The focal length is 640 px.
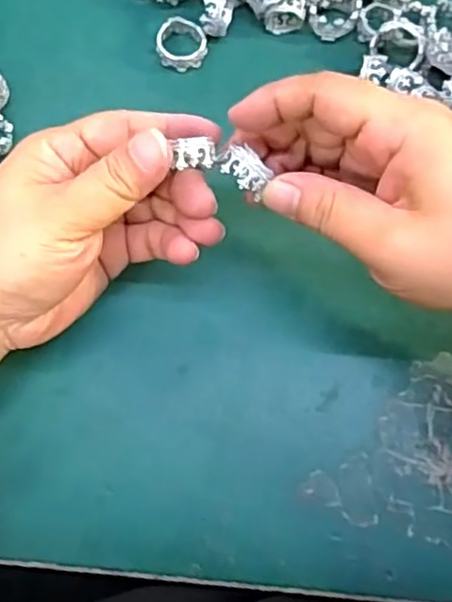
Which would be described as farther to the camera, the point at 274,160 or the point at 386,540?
the point at 386,540

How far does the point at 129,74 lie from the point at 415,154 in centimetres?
18.4

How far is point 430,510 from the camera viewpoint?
30.3 centimetres

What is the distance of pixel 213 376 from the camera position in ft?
1.00

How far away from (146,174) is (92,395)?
0.378 ft

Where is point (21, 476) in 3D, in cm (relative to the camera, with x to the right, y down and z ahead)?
(-9.2, 7.8, 28.7)

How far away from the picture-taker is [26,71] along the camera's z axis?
332 millimetres

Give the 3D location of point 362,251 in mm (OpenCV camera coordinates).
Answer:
(48, -18, 233)

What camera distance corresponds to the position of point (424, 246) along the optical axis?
225 millimetres

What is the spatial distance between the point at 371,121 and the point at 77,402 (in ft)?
0.58

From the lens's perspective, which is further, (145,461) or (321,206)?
(145,461)

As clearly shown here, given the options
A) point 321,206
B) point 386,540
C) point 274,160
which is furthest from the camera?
point 386,540

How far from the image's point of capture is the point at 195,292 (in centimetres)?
31.3

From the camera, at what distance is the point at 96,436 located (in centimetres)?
29.5

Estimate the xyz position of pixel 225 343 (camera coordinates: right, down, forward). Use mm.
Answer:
(-1, 20, 309)

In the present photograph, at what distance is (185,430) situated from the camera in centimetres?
30.1

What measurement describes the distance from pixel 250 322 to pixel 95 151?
0.375ft

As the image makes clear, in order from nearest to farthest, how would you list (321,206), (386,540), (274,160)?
(321,206) → (274,160) → (386,540)

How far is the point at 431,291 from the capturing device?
231mm

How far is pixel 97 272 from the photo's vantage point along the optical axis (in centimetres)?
27.4

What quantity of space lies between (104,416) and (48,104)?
0.550 feet

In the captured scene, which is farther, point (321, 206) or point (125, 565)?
point (125, 565)

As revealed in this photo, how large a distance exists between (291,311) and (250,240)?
0.04m
